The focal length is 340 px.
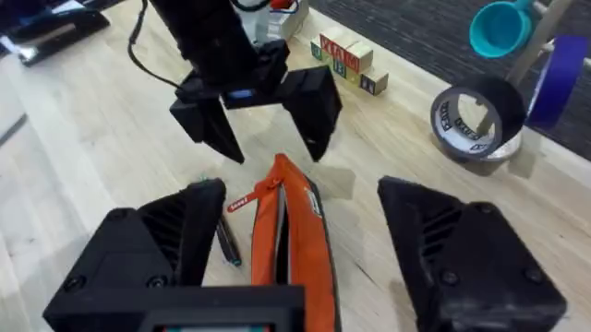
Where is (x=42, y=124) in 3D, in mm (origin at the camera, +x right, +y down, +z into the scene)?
(-432, -61, 567)

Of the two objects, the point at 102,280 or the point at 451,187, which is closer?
the point at 102,280

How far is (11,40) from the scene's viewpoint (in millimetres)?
638

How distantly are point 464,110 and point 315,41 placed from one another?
26.5 cm

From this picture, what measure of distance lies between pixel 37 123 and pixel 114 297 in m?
0.619

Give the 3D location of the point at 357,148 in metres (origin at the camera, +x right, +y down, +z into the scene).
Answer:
(0.083, -0.017, 0.480)

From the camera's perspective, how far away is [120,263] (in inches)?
4.63

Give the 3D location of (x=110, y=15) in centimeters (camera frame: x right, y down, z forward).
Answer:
(-41.9, -32.3, 74.6)

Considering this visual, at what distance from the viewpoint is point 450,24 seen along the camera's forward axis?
203.7 centimetres

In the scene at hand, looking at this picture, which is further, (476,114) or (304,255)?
(476,114)

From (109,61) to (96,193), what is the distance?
305 millimetres

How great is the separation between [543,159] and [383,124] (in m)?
0.210

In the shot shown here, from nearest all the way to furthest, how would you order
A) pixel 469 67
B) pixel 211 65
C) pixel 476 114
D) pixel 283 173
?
pixel 211 65, pixel 283 173, pixel 476 114, pixel 469 67

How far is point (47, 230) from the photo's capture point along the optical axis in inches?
17.77

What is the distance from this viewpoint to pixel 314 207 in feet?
1.247

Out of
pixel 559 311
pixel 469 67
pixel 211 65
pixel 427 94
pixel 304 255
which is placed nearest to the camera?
pixel 559 311

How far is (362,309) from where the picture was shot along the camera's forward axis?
0.360 meters

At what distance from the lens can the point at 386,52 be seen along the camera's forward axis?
58.9 cm

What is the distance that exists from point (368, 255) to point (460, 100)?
0.926ft

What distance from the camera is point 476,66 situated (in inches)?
71.11

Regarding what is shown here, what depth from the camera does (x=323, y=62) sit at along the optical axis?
0.586 m

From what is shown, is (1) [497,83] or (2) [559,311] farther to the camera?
(1) [497,83]
